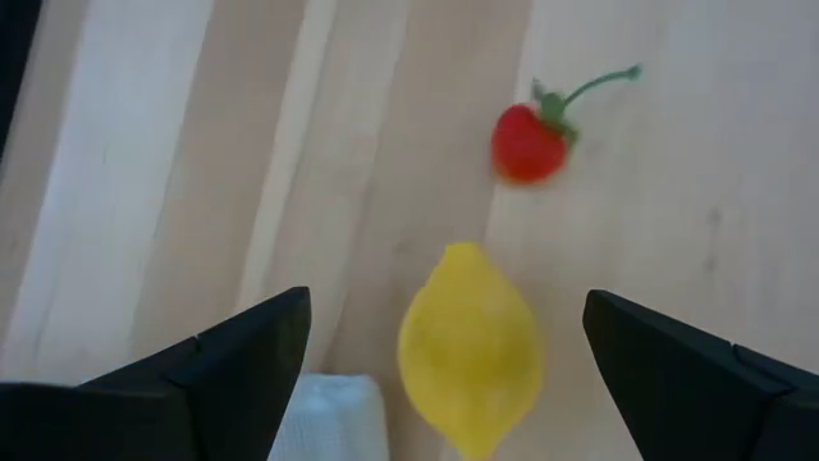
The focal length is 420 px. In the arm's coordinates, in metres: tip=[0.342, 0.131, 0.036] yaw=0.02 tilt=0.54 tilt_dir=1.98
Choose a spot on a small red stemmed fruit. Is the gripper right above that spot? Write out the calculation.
Small red stemmed fruit: pixel (529, 141)
Going straight down, the gripper lands at: (460, 305)
Offset right in the picture: about 0.024 m
Offset up in the picture: about 0.057 m
Picture right, in the arm's axes = (cos(yaw), sin(yaw)) = (cos(0.02), sin(0.02)) = (1.000, 0.020)
Picture up, in the arm's axes = (-sin(yaw), cos(yaw)) = (-0.020, 1.000)
Move = offset right * picture right + offset up * picture up = 0.024 * (1.000, 0.020) + 0.057 * (-0.020, 1.000) = (0.023, 0.057) m
New position = tip + move = (0.342, 0.131) + (0.023, 0.057) = (0.365, 0.188) m
Length of the move = sqrt(0.023^2 + 0.057^2) = 0.061 m
Lined up (within 0.02 m)? 0.061 >= 0.02, so no
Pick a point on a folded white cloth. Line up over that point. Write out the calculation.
Folded white cloth: pixel (328, 414)
Going straight down, the gripper lands at: (460, 305)
Offset right in the picture: about -0.045 m
Offset up in the picture: about -0.036 m
Picture right, in the arm's axes = (cos(yaw), sin(yaw)) = (cos(0.02), sin(0.02)) = (1.000, 0.020)
Picture up, in the arm's axes = (-sin(yaw), cos(yaw)) = (-0.020, 1.000)
Move = offset right * picture right + offset up * picture up = -0.045 * (1.000, 0.020) + (-0.036) * (-0.020, 1.000) = (-0.044, -0.037) m
New position = tip + move = (0.342, 0.131) + (-0.044, -0.037) = (0.298, 0.094) m
Length of the move = sqrt((-0.044)^2 + (-0.037)^2) = 0.057 m
Lined up to begin with (within 0.02 m)? 0.057 >= 0.02, so no
